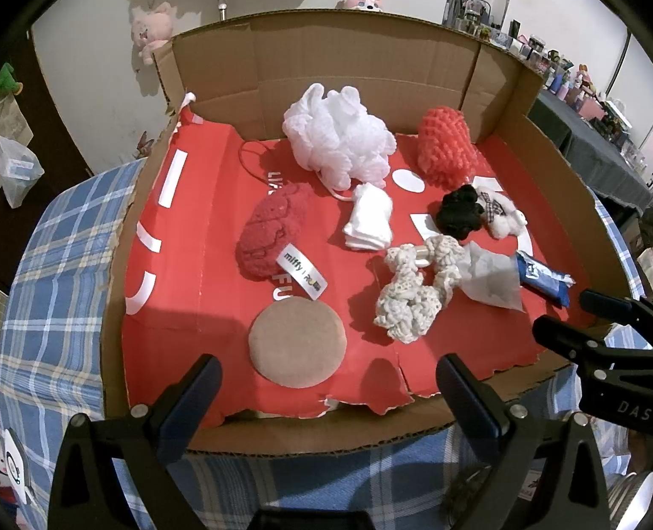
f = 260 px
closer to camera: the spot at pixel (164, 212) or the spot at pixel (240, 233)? the spot at pixel (164, 212)
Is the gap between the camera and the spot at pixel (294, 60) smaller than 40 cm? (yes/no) yes
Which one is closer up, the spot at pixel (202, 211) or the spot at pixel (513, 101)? the spot at pixel (202, 211)
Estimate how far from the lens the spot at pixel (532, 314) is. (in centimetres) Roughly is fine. about 16 cm
